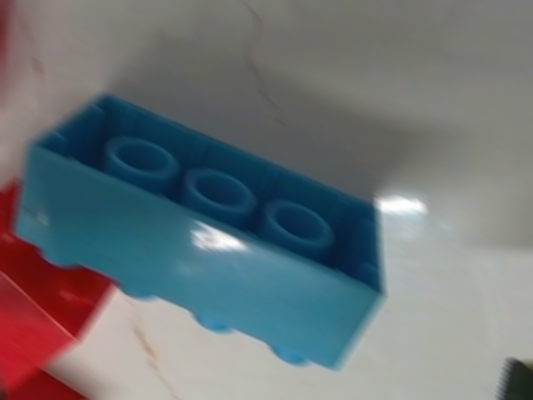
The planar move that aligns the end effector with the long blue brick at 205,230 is 8 millimeters left and 26 millimeters up.
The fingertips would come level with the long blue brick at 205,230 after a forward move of 8 millimeters.
